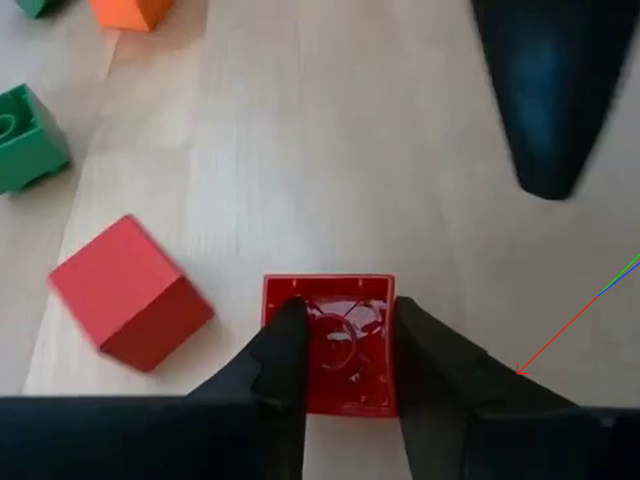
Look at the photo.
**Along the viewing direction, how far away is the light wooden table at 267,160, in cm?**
16.9 cm

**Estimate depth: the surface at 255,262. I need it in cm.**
14.7 cm

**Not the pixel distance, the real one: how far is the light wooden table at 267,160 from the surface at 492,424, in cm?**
13.3 cm

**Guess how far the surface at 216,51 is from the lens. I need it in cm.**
20.6 cm

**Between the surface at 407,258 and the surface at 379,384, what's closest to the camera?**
the surface at 379,384

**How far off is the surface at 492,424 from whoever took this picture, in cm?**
5.5 cm

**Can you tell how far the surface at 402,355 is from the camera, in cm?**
8.8 cm

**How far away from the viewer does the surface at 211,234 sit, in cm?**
15.4 cm

